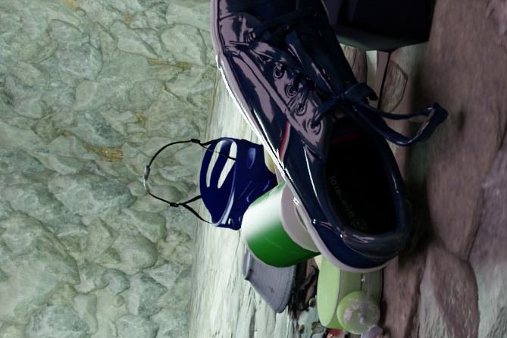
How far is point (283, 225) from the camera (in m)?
0.71
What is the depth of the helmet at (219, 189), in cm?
120.0
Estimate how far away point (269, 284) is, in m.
0.95
